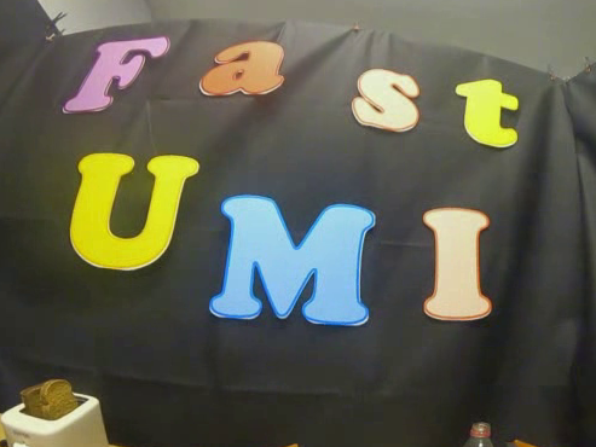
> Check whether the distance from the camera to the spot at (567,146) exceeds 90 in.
no
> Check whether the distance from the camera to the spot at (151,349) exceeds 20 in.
yes
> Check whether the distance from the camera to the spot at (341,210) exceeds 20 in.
yes
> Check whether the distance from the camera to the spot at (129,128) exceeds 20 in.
yes
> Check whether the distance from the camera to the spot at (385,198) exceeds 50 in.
no
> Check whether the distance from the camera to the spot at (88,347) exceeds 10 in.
yes
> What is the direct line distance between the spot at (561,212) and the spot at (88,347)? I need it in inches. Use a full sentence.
The spot at (561,212) and the spot at (88,347) sit about 50.2 in from each other.
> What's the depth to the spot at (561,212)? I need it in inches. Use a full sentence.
Measured from the camera, the spot at (561,212) is 34.6 in away.
